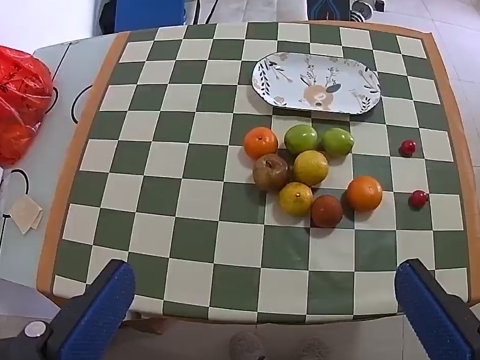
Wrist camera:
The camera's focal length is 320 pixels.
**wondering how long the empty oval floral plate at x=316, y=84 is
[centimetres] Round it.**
Around 28 centimetres, longest side.

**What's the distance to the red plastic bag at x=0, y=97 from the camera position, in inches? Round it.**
Its depth is about 20 inches.

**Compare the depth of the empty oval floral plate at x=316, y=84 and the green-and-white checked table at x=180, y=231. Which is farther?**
The empty oval floral plate is more distant.

